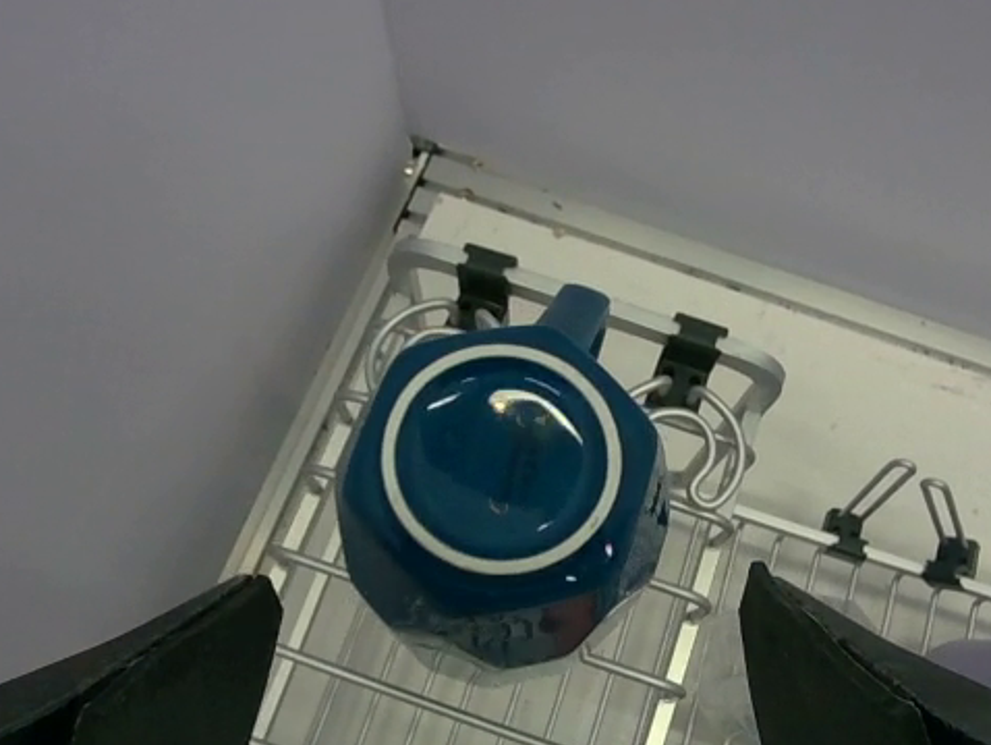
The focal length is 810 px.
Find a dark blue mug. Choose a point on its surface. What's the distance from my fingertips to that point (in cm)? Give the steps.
Where the fingertips would meet: pixel (501, 615), depth ≈ 14.8 cm
Dark blue mug: pixel (502, 476), depth ≈ 15.8 cm
Ahead = object depth - fingertip depth = 15.8 - 14.8 = 1.0 cm
Right of the fingertips ≈ 0.0 cm
Down from the fingertips ≈ -2.5 cm
Total distance = √(ahead² + right² + down²) = √(1.0² + 0.0² + (-2.5)²) = 2.7 cm
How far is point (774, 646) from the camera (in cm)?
12.7
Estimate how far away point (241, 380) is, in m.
0.488
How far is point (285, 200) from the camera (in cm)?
46.5
